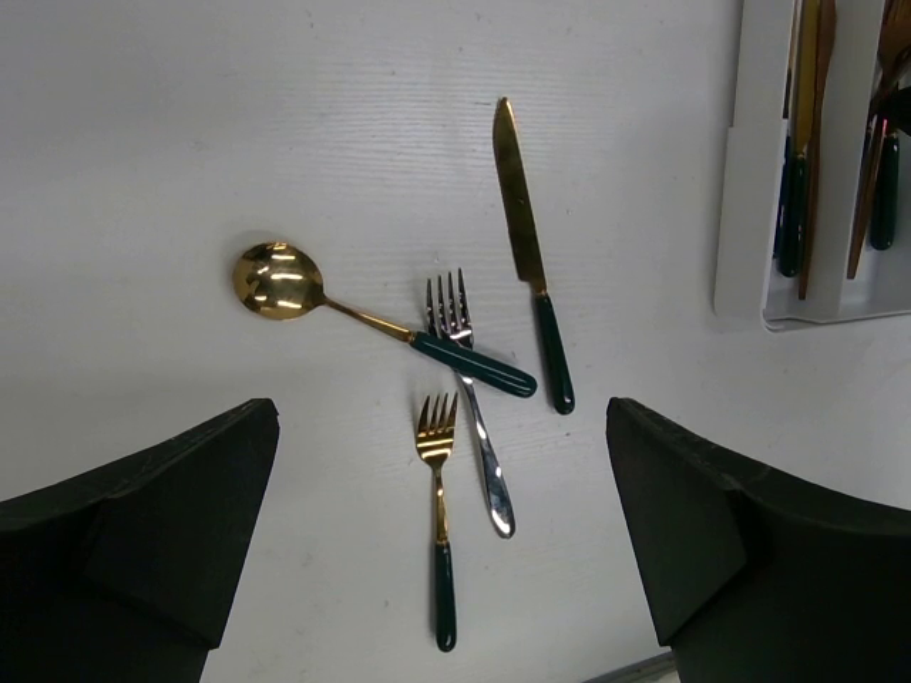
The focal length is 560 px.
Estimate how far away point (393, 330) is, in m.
0.314
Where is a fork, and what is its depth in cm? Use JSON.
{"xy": [434, 437], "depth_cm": 34.2}
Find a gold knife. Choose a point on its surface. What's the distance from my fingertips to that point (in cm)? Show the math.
Where the fingertips would meet: pixel (437, 410), depth: about 14.9 cm
Gold knife: pixel (523, 235), depth: about 33.2 cm
Forward = object depth - fingertip depth = 33.2 - 14.9 = 18.3 cm
Right of the fingertips: about 4.4 cm
Down from the fingertips: about -8.4 cm
Distance = sqrt(forward^2 + right^2 + down^2) = sqrt(18.3^2 + 4.4^2 + (-8.4)^2) = 20.6 cm
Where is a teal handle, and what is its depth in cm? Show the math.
Position in the image: (466, 362)
Opposite edges: (413, 339), (535, 391)
Span in the image = sqrt((535 - 413)^2 + (391 - 339)^2) = 133 px
Physical span: about 8.1 cm
Distance = focal length * physical span / span in the image = 560 * 8.1 / 133 = 34.1 cm
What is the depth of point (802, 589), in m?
0.065
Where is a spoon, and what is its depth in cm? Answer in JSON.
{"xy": [276, 278], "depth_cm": 27.9}
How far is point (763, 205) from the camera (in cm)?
34.7
